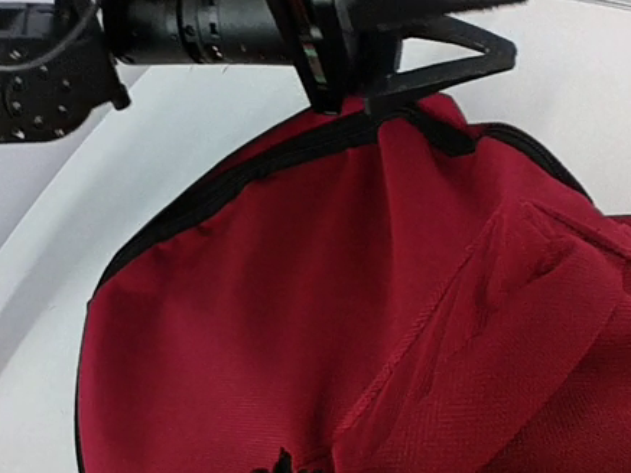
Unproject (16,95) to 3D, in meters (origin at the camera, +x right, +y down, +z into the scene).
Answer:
(-0.140, -0.067, 0.199)

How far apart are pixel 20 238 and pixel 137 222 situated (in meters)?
0.203

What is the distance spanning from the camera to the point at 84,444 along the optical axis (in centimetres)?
22.4

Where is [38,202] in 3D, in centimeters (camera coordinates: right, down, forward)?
(-35.2, -4.3, 56.5)

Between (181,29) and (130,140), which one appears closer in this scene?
(181,29)

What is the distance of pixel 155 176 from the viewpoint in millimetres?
493

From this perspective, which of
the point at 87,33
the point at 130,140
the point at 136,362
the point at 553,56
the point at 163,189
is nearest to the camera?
the point at 87,33

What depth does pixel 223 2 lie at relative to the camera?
0.681 ft

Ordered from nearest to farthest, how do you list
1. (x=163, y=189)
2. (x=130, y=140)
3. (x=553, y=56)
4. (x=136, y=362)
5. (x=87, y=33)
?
(x=87, y=33)
(x=136, y=362)
(x=553, y=56)
(x=163, y=189)
(x=130, y=140)

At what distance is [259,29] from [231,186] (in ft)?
0.311

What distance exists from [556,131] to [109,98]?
0.314m

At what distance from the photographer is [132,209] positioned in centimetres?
47.8

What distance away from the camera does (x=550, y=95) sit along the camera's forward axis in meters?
0.370

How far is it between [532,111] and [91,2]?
1.072ft

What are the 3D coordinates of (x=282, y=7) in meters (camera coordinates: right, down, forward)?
(-0.013, -0.090, 0.181)

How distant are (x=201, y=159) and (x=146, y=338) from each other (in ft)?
0.881

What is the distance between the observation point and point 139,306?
0.847 feet

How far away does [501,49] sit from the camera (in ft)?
0.725

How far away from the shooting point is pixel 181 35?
220 mm

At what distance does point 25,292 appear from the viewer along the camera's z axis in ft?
1.568

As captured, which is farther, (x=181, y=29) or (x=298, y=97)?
(x=298, y=97)

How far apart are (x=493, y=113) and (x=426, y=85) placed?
0.615ft

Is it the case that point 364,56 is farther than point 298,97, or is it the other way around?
point 298,97
